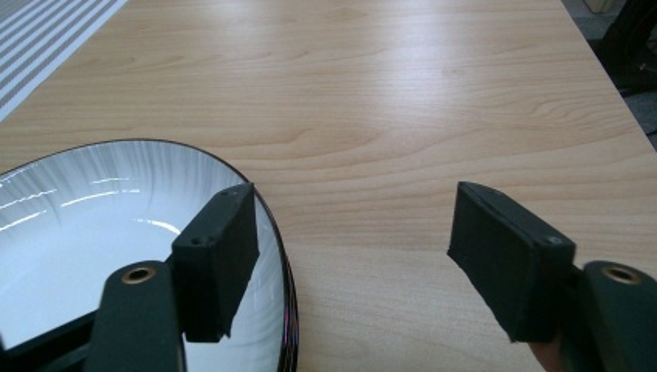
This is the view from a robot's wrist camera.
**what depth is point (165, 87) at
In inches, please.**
11.0

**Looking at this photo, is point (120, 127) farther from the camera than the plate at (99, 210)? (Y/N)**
Y.

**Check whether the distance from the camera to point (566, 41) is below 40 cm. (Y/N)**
Y.

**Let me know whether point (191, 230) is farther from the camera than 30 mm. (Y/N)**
Y.

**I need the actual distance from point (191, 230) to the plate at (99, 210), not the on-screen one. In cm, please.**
12.6

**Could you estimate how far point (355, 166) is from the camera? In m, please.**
0.202

